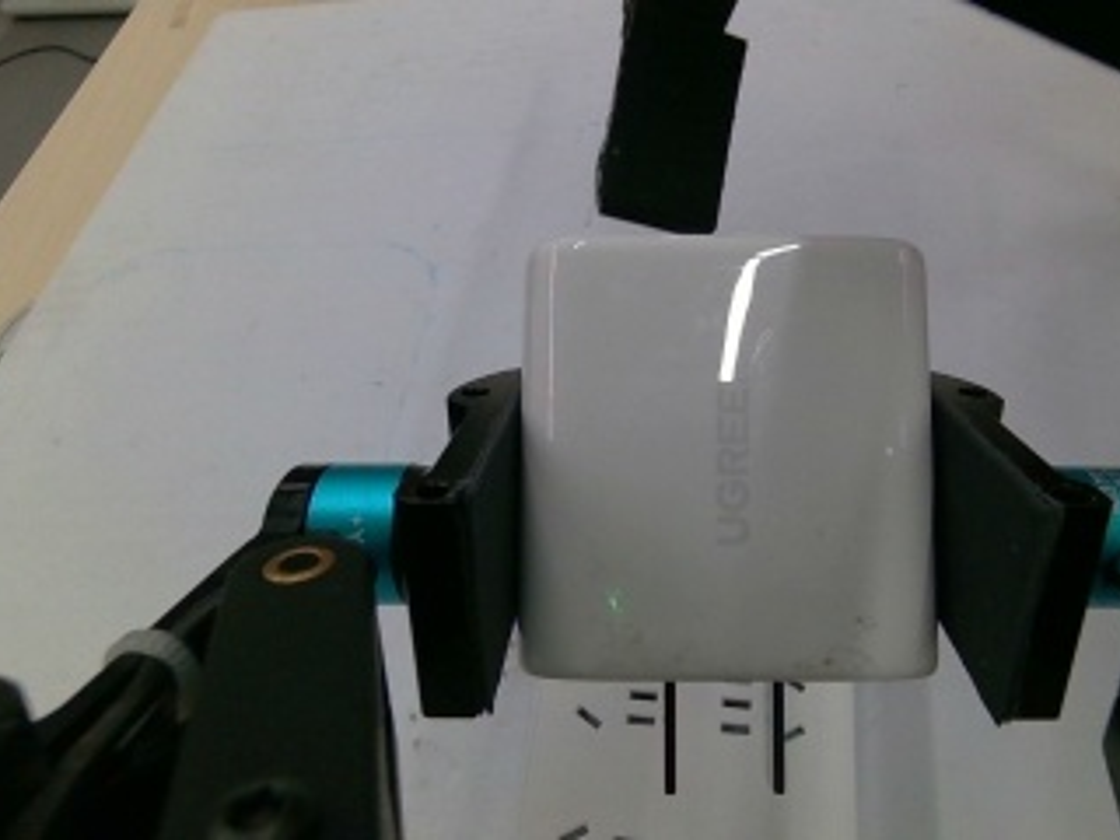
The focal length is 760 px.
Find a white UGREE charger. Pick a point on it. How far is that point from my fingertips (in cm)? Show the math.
Where the fingertips would meet: at (715, 433), depth: about 11.2 cm
White UGREE charger: at (726, 372), depth: about 8.7 cm
Forward = object depth - fingertip depth = 8.7 - 11.2 = -2.5 cm
Right of the fingertips: about -0.1 cm
Down from the fingertips: about -0.7 cm
Total distance = sqrt(forward^2 + right^2 + down^2) = sqrt((-2.5)^2 + (-0.1)^2 + (-0.7)^2) = 2.6 cm
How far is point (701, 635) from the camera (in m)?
0.09
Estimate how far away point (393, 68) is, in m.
0.41
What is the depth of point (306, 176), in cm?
37.7
